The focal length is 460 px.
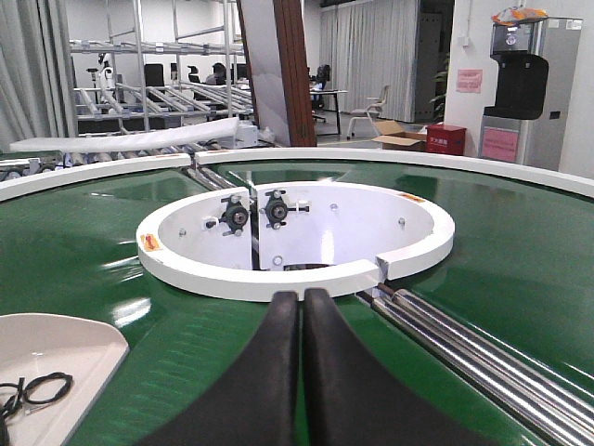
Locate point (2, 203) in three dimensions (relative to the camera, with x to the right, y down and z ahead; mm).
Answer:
(-771, -13, 1212)

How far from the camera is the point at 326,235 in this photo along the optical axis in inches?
47.98

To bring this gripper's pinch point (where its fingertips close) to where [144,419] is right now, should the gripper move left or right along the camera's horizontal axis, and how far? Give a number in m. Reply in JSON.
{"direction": "left", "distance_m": 0.155}

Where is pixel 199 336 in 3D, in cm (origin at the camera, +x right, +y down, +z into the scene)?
(-12.9, 17.0, 60.7)

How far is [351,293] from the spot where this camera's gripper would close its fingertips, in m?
0.608

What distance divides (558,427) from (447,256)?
428 millimetres

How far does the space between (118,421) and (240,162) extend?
1.282 metres

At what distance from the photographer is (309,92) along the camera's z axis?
2132 mm

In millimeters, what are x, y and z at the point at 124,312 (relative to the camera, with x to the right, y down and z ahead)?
(-249, 152, 668)

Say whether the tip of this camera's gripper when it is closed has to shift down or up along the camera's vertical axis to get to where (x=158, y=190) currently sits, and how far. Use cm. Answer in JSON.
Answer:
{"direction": "up", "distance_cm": 7.8}

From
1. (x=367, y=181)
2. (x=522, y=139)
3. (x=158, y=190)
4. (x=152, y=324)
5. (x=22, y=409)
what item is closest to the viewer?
(x=22, y=409)

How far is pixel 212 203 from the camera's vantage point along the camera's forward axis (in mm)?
1105

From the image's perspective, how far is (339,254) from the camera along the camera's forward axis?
1.205 m

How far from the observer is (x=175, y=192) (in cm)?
129.0

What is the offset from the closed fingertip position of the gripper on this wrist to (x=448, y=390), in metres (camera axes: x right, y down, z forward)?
(0.166, 0.170, 0.387)

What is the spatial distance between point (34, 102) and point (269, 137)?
1343 mm

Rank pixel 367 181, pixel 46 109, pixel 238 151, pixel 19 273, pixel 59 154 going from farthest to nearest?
pixel 46 109 > pixel 59 154 > pixel 238 151 > pixel 367 181 > pixel 19 273

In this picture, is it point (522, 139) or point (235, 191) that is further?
point (522, 139)

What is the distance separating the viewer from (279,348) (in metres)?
0.087

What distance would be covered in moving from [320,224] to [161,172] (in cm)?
61.6

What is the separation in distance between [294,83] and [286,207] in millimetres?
1052

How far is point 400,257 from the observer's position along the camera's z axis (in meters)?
0.750

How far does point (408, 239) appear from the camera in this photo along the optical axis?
1057 mm

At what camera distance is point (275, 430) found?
2.39 inches

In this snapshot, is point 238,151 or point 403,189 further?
point 238,151

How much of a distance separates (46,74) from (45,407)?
8.564 ft

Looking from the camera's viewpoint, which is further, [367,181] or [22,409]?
[367,181]
